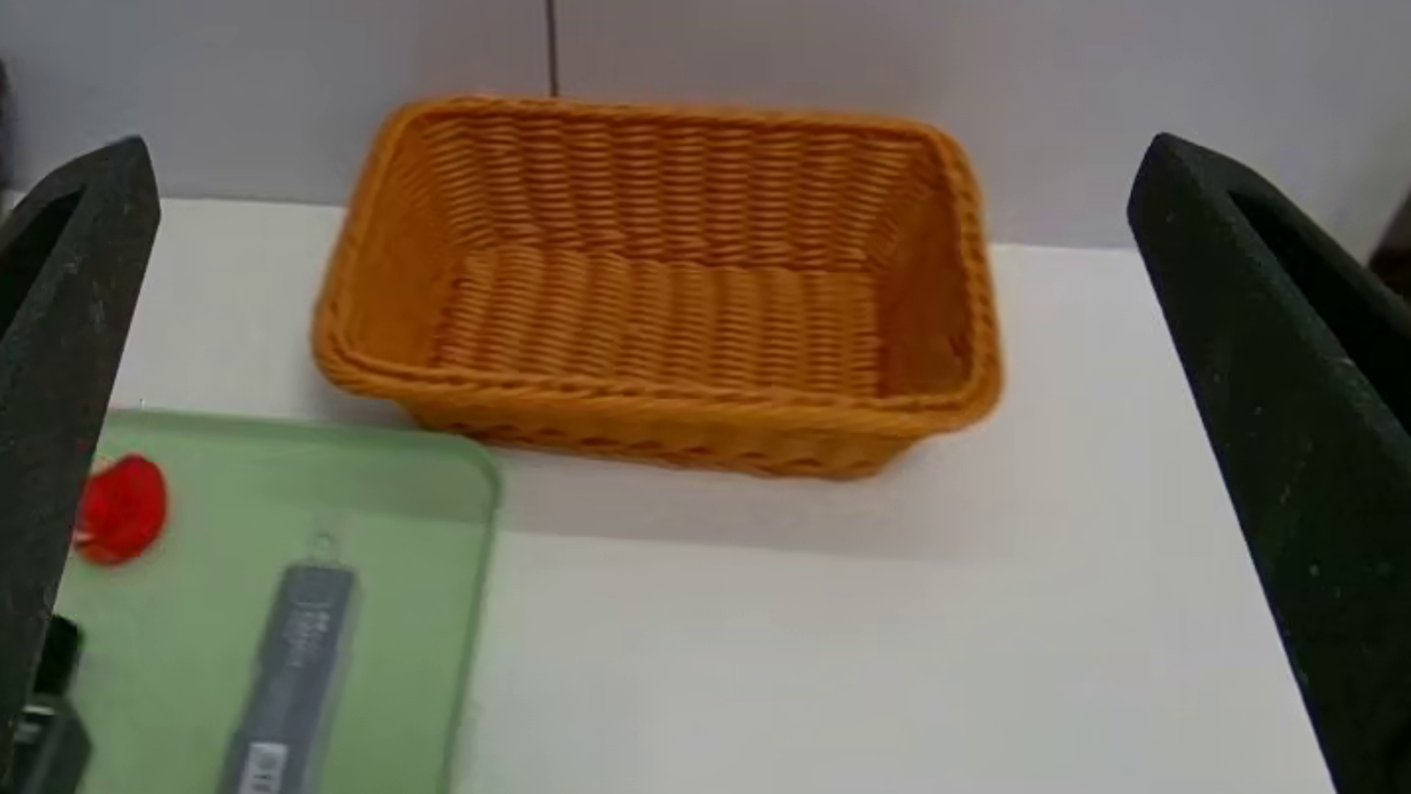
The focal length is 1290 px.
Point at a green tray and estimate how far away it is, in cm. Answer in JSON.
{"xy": [277, 484], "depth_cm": 59.4}
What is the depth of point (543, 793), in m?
0.491
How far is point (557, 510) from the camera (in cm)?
58.2
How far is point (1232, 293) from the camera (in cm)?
10.2
